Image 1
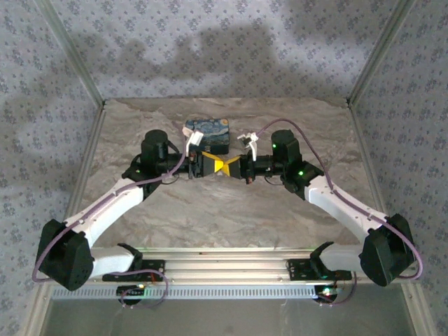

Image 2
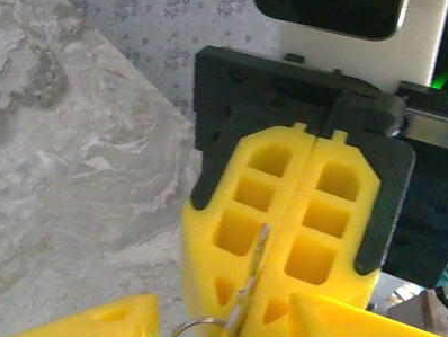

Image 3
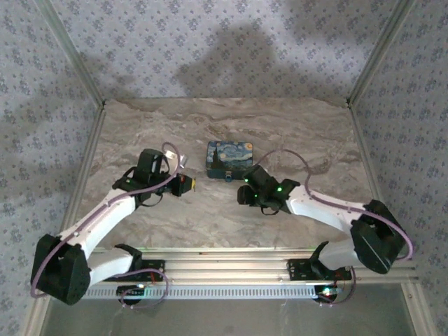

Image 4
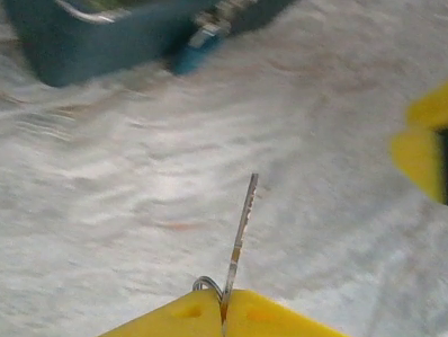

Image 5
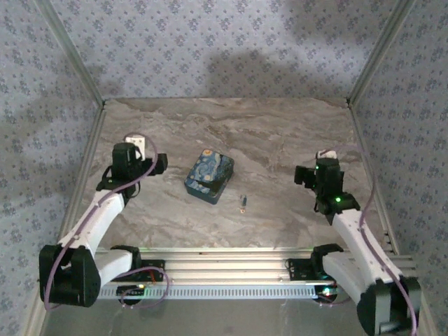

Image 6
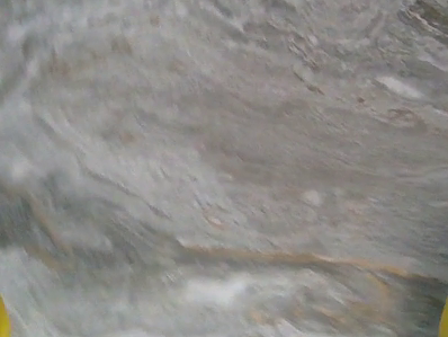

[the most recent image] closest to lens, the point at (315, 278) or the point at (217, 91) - The point at (315, 278)
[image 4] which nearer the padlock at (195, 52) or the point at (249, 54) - The padlock at (195, 52)
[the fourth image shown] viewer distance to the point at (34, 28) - 18.7cm
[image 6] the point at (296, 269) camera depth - 25.3cm
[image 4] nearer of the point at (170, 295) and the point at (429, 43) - The point at (170, 295)
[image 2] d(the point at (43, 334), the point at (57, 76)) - 51.5cm
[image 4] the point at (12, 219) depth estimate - 19.8cm
